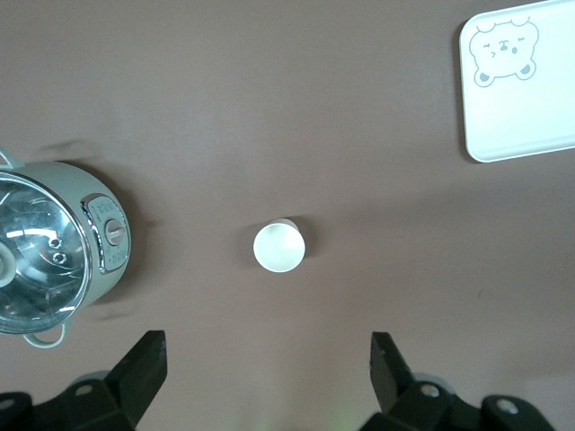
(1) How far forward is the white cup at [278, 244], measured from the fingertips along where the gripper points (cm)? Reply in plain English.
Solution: 35.7 cm from the fingertips.
